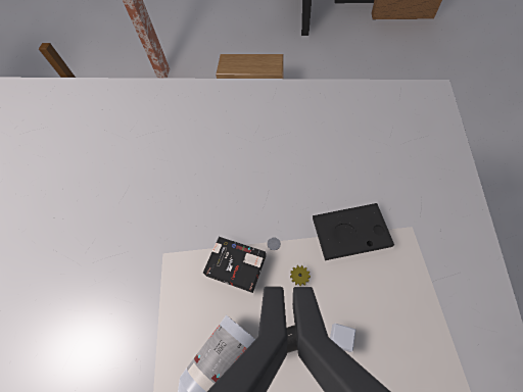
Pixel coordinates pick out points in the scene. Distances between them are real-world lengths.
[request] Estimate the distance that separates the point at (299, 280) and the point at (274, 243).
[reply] 8 centimetres
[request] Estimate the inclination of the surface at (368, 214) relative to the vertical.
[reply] 90 deg
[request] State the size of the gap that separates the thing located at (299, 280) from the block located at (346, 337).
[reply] 7 centimetres
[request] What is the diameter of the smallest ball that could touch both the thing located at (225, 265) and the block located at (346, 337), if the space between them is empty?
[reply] 13 centimetres
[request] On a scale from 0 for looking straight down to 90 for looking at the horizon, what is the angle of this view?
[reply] 28 deg
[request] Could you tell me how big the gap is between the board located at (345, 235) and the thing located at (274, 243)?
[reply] 7 centimetres
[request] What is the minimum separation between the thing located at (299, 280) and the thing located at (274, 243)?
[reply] 4 centimetres
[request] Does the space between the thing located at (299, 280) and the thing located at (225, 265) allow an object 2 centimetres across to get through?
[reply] yes
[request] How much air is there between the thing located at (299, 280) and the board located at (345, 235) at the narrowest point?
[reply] 3 centimetres
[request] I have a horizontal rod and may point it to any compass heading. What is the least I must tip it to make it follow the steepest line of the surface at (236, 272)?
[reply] 0 deg
